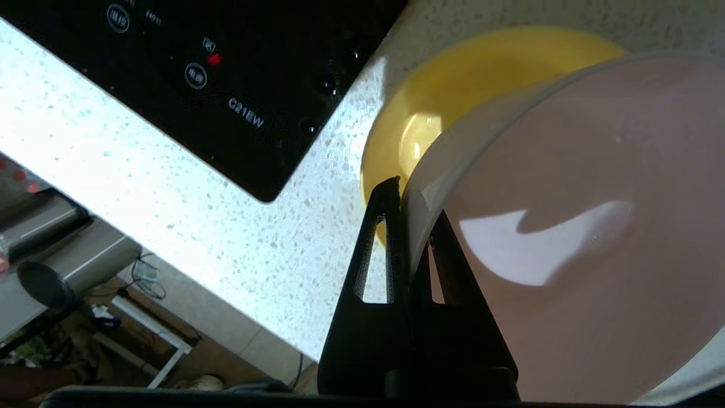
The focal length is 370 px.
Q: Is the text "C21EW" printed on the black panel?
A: Yes, it is.
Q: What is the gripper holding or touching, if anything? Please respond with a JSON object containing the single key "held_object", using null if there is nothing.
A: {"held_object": "pale pink bowl"}
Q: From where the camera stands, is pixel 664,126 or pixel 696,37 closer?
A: pixel 664,126
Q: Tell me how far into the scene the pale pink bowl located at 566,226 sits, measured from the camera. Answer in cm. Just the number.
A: 17.1
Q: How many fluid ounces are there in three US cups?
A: There are 24 US fluid ounces in three US cups.
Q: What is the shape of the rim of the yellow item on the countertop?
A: Round
